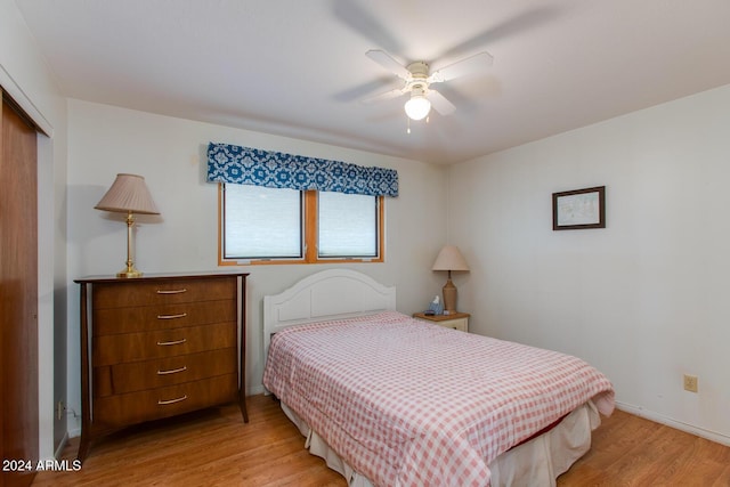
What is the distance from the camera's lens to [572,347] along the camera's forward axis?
10.4 feet

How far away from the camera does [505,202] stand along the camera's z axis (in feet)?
12.3

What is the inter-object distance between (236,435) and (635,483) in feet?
7.95

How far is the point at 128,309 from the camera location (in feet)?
7.30

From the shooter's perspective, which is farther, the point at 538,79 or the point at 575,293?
the point at 575,293

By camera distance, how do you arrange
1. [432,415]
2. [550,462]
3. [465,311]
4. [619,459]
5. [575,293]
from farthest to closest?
1. [465,311]
2. [575,293]
3. [619,459]
4. [550,462]
5. [432,415]

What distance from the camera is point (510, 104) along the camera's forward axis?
8.53 feet

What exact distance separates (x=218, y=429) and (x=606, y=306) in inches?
125

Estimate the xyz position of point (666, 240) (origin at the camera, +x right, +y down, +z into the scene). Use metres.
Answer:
(2.22, -0.03, 2.61)

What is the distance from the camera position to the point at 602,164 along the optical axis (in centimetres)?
297

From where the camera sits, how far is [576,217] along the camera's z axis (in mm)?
3141

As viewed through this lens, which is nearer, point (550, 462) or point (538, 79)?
point (550, 462)

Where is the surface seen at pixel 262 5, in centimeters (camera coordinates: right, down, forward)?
(-45, -105, 157)

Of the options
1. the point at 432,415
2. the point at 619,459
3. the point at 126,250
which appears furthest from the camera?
the point at 126,250

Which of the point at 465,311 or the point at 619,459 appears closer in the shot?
the point at 619,459

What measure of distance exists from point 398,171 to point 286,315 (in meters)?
2.04

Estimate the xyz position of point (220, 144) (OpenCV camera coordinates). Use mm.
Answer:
(-1215, -835, 2988)

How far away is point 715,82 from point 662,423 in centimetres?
239

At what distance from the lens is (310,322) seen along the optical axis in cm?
329

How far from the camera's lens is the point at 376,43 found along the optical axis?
6.05ft

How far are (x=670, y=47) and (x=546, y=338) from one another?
2.45m

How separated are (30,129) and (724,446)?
4.67 m

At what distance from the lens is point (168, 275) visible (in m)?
2.39
